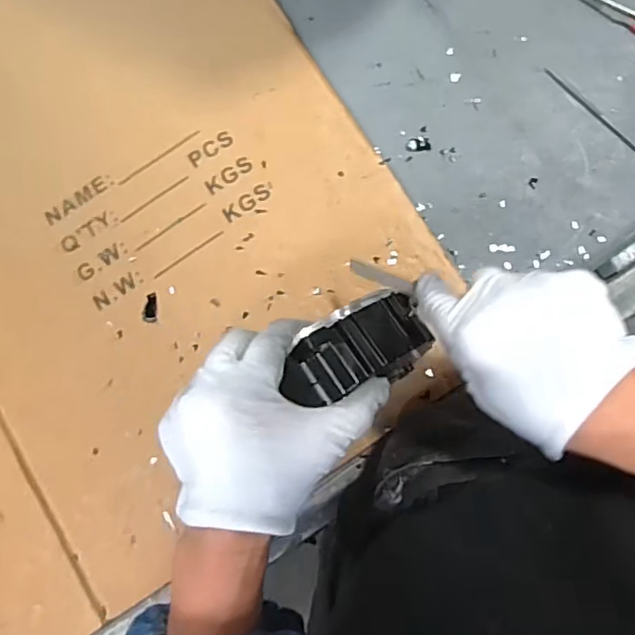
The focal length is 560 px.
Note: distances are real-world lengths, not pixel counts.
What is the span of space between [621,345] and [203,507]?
22.8cm

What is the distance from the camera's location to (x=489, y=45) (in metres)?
0.49

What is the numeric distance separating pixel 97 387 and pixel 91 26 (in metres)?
0.35

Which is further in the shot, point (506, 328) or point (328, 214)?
point (328, 214)

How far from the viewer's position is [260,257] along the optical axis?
54.2 cm

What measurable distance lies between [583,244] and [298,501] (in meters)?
0.34

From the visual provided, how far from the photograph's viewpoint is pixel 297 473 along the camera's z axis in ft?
1.04

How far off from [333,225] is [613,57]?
312mm

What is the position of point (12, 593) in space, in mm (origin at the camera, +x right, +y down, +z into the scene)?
(-271, 244, 606)

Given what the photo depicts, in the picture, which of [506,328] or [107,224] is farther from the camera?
[107,224]

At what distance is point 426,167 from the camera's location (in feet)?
1.68

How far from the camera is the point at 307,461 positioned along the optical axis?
32.0cm

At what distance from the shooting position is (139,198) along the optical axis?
1.865 ft

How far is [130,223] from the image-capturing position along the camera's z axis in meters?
0.57

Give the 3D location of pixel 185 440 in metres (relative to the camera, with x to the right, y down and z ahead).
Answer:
(-0.067, 0.063, 0.327)

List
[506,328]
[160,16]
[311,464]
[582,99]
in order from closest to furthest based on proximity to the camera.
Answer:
[506,328], [311,464], [582,99], [160,16]

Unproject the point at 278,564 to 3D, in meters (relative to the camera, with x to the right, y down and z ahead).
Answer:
(-0.029, 0.211, 0.542)

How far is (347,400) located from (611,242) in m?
0.31

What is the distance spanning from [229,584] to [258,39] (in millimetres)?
460

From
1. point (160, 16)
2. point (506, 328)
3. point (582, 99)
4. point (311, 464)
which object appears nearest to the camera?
point (506, 328)

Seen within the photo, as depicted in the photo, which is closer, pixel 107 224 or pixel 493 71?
pixel 493 71

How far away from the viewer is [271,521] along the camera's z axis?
1.038ft

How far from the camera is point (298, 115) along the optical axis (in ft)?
1.73
